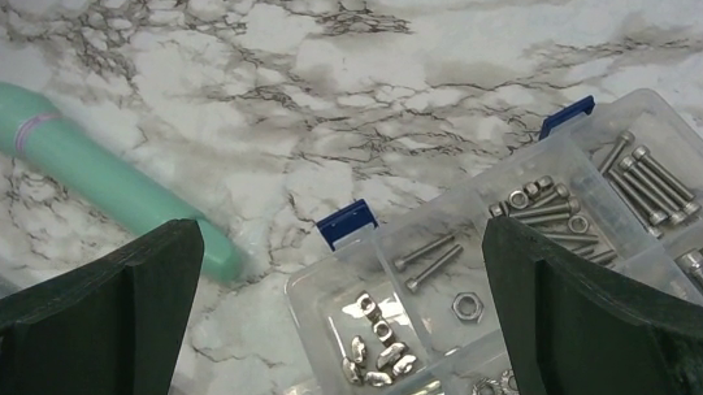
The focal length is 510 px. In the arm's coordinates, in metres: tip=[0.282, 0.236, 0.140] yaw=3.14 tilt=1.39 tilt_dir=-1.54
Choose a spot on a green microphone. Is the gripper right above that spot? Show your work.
Green microphone: at (16, 117)
Spot straight below the gripper: (406, 323)
Gap right in the picture ~ -0.240 m
Gap up in the picture ~ 0.135 m
Picture right, in the arm's axes = (cos(yaw), sin(yaw)) = (cos(3.14), sin(3.14)) = (-1.000, 0.002)
Picture up, in the arm's axes = (-sin(yaw), cos(yaw)) = (-0.002, -1.000)
Move = gap right * picture right + gap up * picture up = -0.240 * (-1.000, 0.002) + 0.135 * (-0.002, -1.000) = (0.240, -0.135) m
New position = tip + move = (0.282, 0.236) + (0.240, -0.135) = (0.522, 0.101) m
Distance to move = sqrt(0.240**2 + (-0.135)**2) = 0.275 m
Lined up (within 0.02 m)? 0.275 >= 0.02, so no
